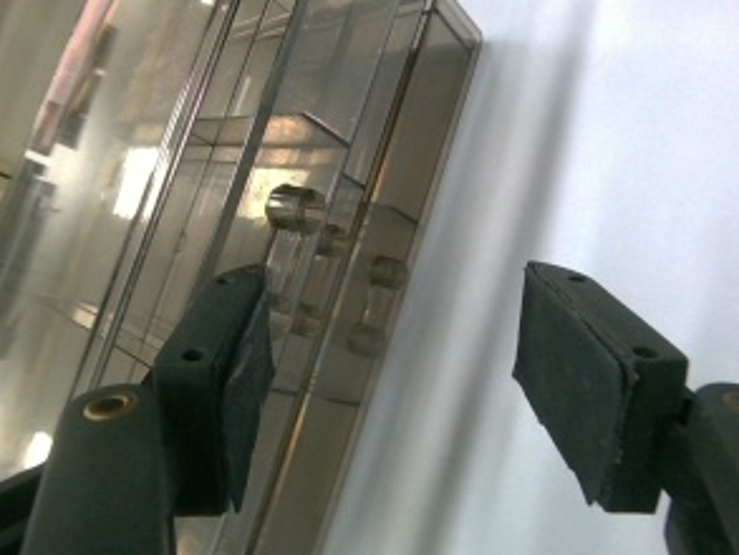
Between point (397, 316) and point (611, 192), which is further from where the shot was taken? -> point (397, 316)
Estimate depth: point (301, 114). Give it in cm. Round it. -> 16 centimeters
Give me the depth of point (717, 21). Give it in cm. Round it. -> 17 centimeters
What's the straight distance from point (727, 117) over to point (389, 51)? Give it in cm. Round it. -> 10 centimeters
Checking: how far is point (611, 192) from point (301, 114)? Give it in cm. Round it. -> 10 centimeters
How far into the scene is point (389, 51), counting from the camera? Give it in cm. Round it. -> 18 centimeters
